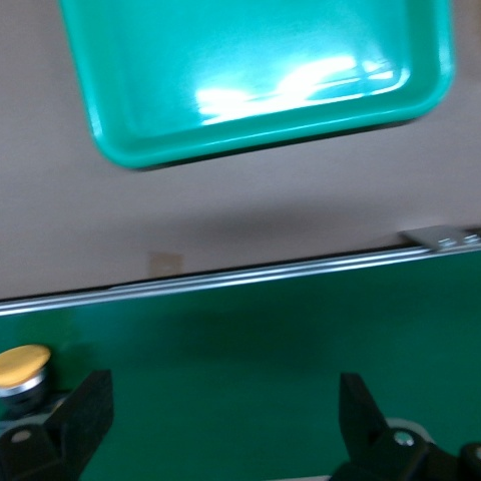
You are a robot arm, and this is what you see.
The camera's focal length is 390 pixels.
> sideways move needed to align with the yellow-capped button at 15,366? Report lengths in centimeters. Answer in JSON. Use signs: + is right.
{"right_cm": -14.1}
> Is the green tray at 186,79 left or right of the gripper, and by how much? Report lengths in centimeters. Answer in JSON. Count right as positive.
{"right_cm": -3.8}
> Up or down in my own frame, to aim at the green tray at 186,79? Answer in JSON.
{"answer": "up"}
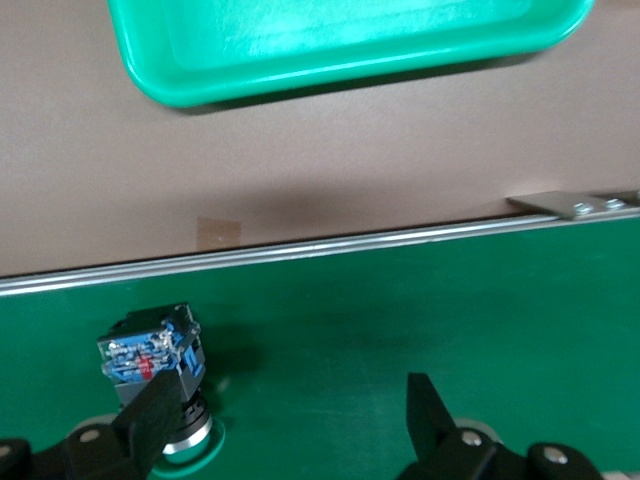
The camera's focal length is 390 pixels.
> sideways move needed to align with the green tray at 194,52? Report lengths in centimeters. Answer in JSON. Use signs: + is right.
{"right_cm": -6.4}
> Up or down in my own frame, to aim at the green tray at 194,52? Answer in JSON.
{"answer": "up"}
